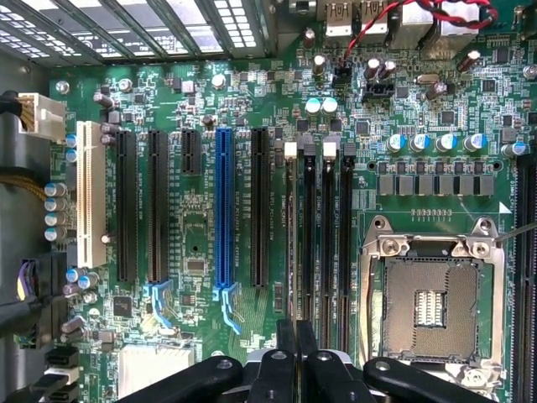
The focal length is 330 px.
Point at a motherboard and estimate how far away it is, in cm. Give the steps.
Pixel: (245, 195)
Edge pixels: (54, 214), (518, 214)
Apparent size = 518 - 54 = 464 px
Real size ≈ 27.0 cm
Distance from the camera = focal length · real size / apparent size = 330 · 27.0 / 464 = 19.2 cm
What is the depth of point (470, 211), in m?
0.18
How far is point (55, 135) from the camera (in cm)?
19.9
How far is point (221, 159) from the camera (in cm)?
18.7
